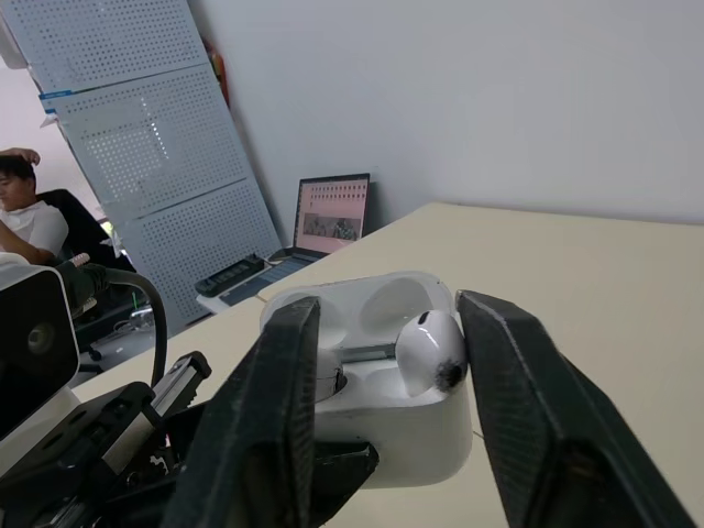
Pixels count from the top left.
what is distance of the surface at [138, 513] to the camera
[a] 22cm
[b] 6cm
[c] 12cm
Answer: [c] 12cm
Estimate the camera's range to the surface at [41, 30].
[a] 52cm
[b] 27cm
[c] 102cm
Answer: [c] 102cm
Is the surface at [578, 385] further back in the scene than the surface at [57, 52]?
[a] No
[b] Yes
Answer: [a] No
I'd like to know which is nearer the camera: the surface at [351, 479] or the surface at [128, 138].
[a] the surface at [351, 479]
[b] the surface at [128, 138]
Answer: [a] the surface at [351, 479]
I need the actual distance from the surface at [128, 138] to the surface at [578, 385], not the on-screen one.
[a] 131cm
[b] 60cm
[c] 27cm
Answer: [a] 131cm
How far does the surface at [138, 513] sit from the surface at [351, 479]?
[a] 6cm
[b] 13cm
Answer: [a] 6cm
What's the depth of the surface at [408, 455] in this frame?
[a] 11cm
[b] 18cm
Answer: [a] 11cm
